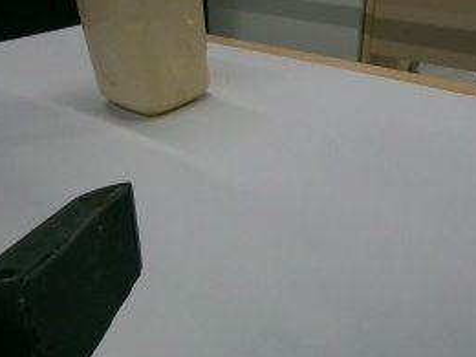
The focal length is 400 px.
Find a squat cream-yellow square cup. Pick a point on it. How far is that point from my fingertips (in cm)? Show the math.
Where the fingertips would meet: at (319, 195), depth ~ 11.2 cm
Squat cream-yellow square cup: at (140, 2), depth ~ 29.1 cm
Forward = object depth - fingertip depth = 29.1 - 11.2 = 17.9 cm
Right of the fingertips ~ -11.8 cm
Down from the fingertips ~ -13.1 cm
Distance = sqrt(forward**2 + right**2 + down**2) = sqrt(17.9**2 + (-11.8)**2 + (-13.1)**2) = 25.1 cm
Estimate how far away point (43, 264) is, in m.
0.060
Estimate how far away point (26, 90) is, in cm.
39.7
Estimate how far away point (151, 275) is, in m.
0.193
